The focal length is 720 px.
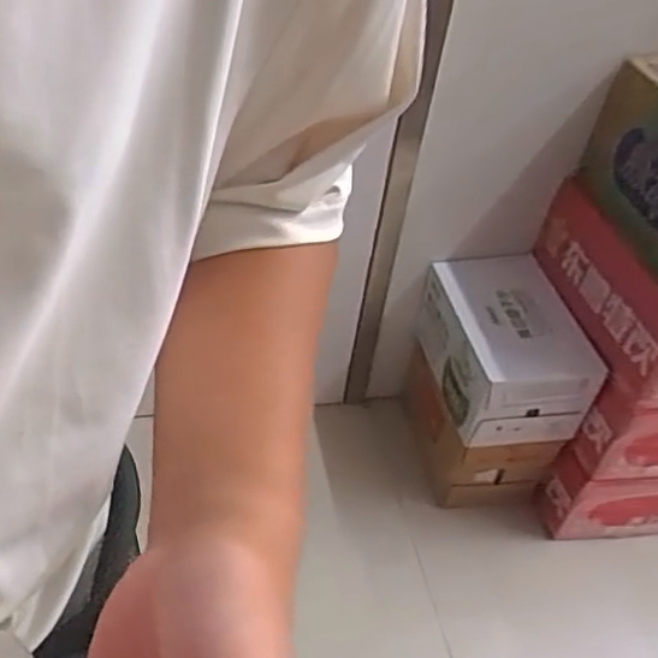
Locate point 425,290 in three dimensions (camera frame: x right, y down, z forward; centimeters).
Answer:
(17.2, -6.7, 154.5)

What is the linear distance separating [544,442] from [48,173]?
1.43m

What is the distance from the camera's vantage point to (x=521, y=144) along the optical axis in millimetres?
1484

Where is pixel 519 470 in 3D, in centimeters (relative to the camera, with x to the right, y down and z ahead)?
(36.1, 29.8, 154.8)

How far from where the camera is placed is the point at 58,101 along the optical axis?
0.18 metres

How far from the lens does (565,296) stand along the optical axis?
146.5cm

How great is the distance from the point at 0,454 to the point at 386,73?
21.0 cm

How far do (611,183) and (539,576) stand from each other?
30.27 inches

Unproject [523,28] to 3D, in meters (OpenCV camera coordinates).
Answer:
(0.322, -0.530, 1.474)

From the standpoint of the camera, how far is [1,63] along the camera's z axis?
16.2cm

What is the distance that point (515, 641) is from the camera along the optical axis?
59.52 inches

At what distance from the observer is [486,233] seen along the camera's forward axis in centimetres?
152.2

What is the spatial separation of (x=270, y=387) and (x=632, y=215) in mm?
1153

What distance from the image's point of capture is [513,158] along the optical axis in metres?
1.48

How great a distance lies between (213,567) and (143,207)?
0.12m

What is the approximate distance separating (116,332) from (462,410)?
4.084ft

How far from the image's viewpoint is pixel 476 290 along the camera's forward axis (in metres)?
1.48

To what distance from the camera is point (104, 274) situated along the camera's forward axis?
0.782ft
